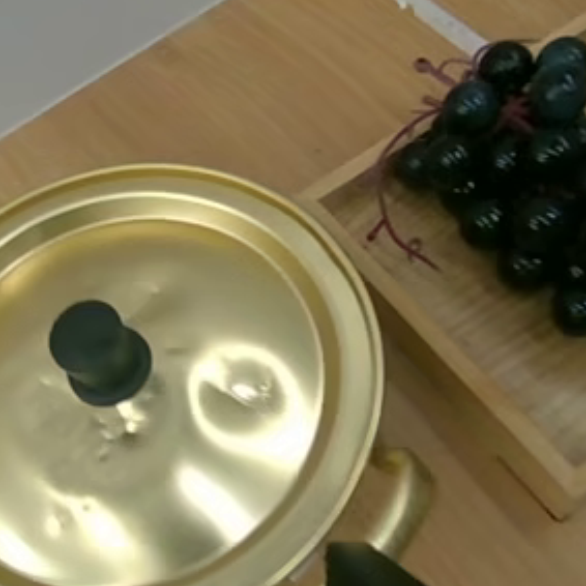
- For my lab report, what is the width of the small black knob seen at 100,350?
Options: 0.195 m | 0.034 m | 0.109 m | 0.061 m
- 0.034 m
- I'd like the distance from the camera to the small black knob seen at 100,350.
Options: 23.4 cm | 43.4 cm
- 23.4 cm
